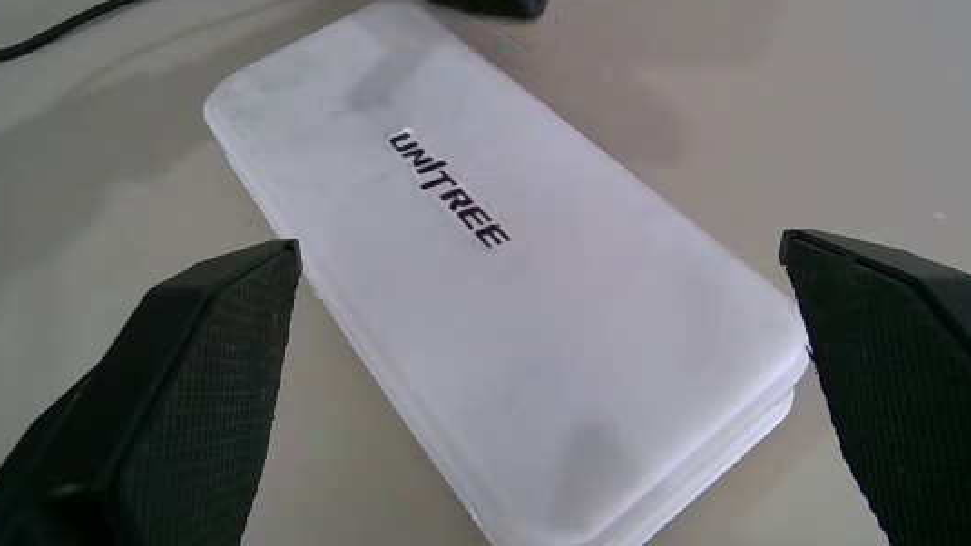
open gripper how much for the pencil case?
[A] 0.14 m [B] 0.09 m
B
